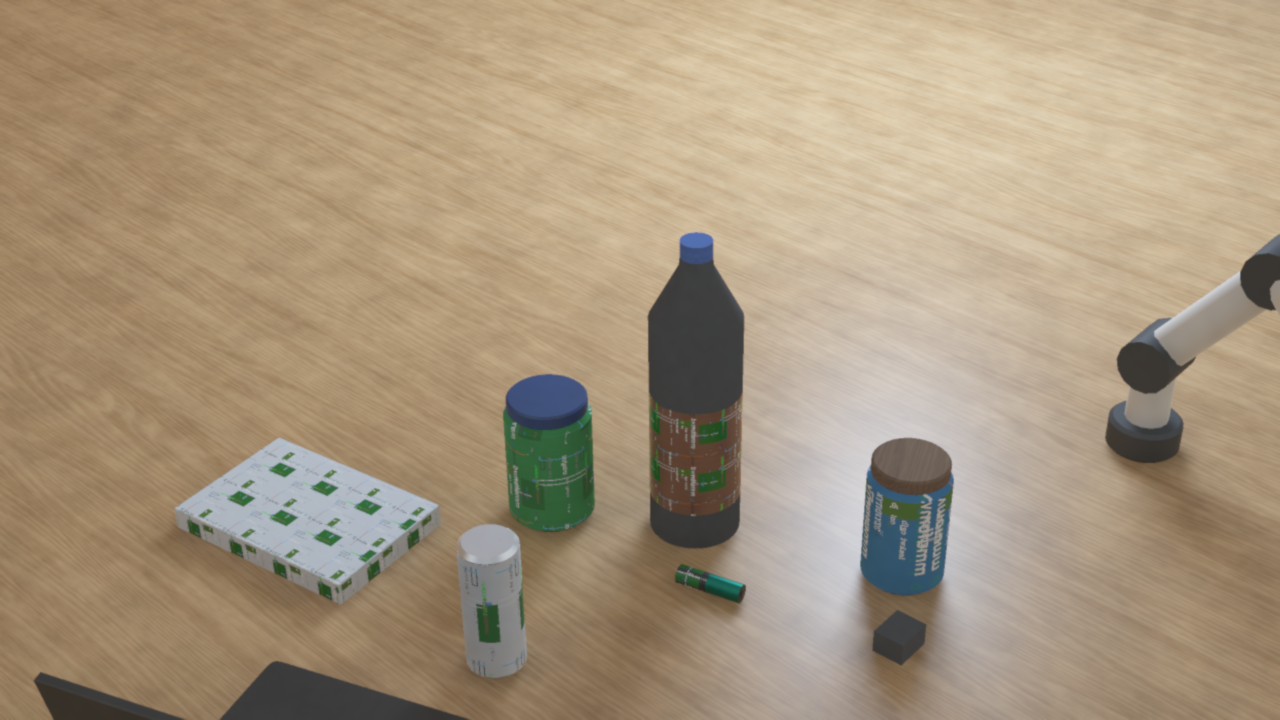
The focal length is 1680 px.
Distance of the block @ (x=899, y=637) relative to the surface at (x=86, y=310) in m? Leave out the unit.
1.09
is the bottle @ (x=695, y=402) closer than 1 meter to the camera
No
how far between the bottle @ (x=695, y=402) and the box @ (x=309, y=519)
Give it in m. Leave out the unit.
0.40
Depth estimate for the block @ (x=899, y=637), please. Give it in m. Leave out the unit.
1.46
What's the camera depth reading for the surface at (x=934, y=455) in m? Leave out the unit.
1.51
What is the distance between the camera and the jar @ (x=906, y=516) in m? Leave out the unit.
1.49
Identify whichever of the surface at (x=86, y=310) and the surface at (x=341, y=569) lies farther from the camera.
surface at (x=86, y=310)
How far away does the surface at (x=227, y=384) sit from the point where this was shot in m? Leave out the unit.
1.87
